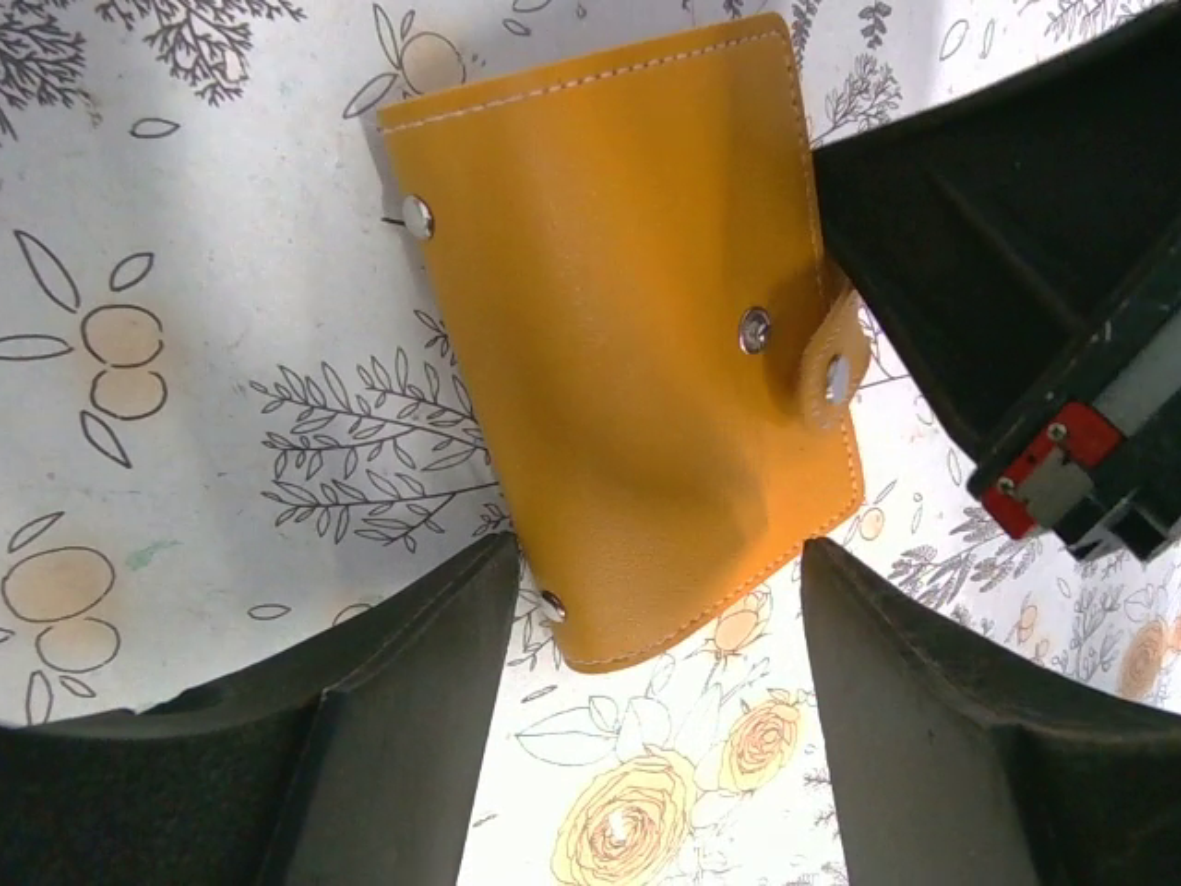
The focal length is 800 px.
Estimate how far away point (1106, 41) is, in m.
0.110
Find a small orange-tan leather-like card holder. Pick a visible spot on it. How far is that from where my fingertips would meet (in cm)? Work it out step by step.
Where the fingertips would meet: at (656, 551), depth ≈ 14.9 cm
Small orange-tan leather-like card holder: at (650, 309), depth ≈ 13.2 cm
Forward = object depth - fingertip depth = 13.2 - 14.9 = -1.7 cm
Right of the fingertips ≈ -0.1 cm
Down from the fingertips ≈ -4.2 cm
Distance = √(forward² + right² + down²) = √((-1.7)² + (-0.1)² + (-4.2)²) = 4.5 cm
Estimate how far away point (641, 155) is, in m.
0.125
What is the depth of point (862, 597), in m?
0.110
